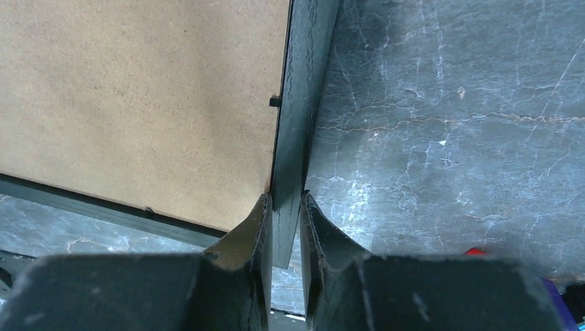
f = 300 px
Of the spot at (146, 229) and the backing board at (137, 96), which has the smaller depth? The backing board at (137, 96) is closer to the camera.
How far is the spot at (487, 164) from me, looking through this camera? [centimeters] Approximately 13.9 centimeters.
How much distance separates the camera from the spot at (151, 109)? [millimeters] Its depth is about 141 millimeters.
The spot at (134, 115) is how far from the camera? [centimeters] The camera is 14.6 centimeters from the spot at (134, 115).
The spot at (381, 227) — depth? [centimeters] It's about 17.8 centimeters away.
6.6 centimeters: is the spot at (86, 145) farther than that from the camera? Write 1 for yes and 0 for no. 1
